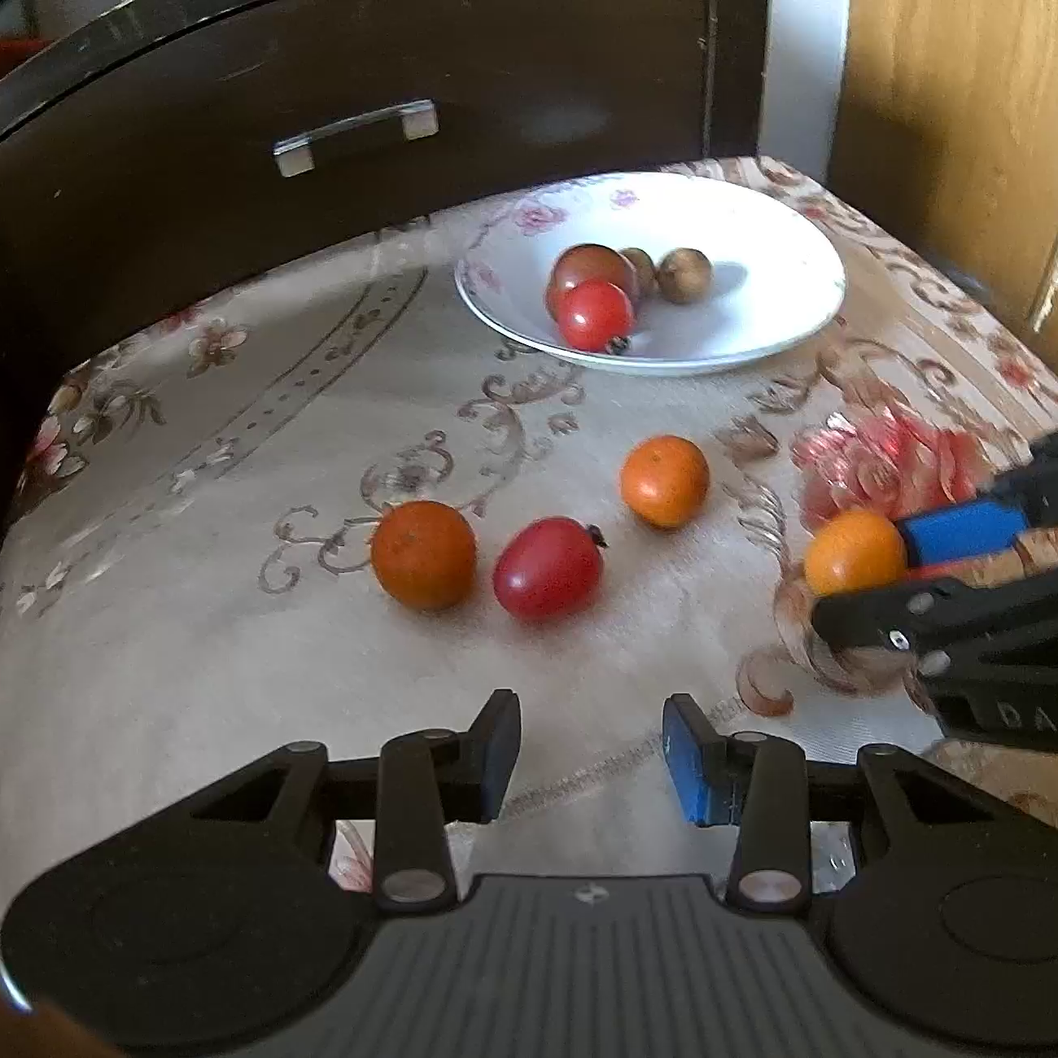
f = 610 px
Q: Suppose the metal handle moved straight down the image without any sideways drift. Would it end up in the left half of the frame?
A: Yes.
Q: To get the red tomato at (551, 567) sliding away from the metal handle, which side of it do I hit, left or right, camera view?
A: Left.
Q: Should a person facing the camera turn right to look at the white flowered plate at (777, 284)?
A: No.
